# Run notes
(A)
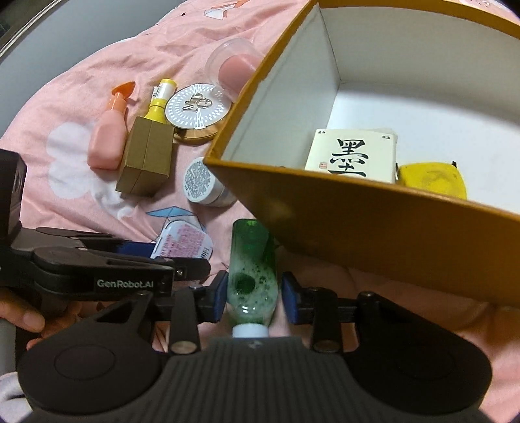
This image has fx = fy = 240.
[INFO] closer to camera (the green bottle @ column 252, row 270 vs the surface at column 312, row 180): The surface at column 312, row 180
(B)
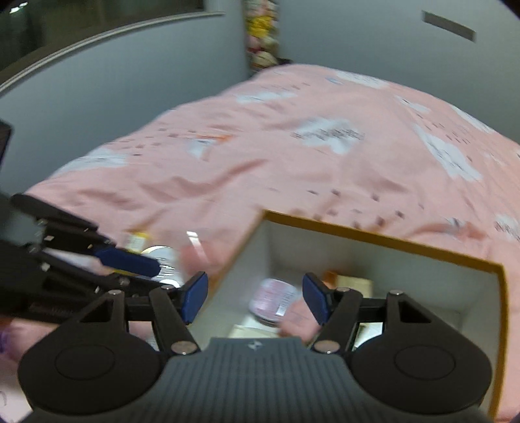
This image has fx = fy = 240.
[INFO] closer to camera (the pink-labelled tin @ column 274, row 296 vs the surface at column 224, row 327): The surface at column 224, row 327
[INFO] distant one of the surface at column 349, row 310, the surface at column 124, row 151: The surface at column 124, row 151
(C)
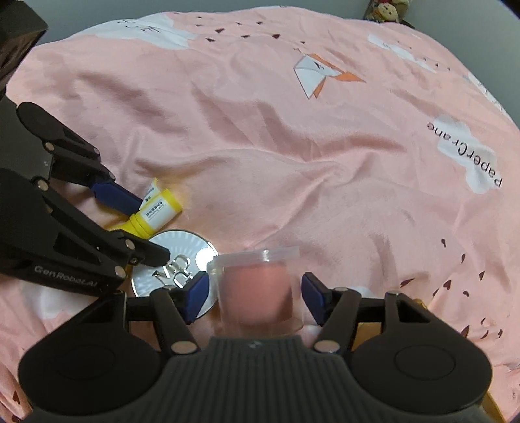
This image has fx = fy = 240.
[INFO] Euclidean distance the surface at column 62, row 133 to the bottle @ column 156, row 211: 0.09 m
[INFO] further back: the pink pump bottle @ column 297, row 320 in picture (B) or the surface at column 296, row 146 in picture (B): The surface at column 296, row 146 in picture (B)
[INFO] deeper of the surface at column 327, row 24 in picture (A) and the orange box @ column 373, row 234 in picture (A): The surface at column 327, row 24 in picture (A)
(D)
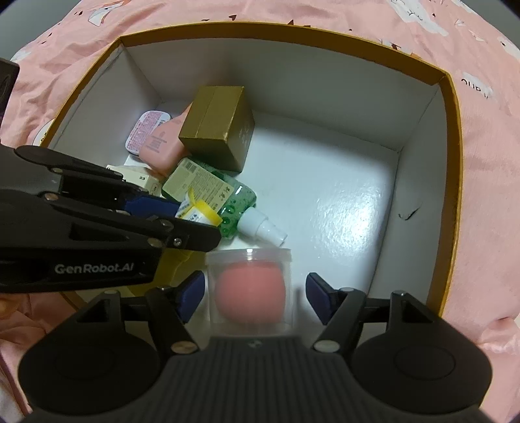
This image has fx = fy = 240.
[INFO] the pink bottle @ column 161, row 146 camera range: 0.20 m
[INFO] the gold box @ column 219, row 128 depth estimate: 0.18 m
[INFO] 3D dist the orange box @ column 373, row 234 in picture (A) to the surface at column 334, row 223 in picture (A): 0.02 m
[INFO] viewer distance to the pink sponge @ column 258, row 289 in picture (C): 0.14 m
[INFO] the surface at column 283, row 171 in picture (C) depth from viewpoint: 0.21 m
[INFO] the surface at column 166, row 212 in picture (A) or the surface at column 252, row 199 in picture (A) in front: The surface at column 252, row 199 in picture (A)
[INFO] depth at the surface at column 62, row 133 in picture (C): 0.12 m
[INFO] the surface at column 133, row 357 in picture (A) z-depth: 0.05 m
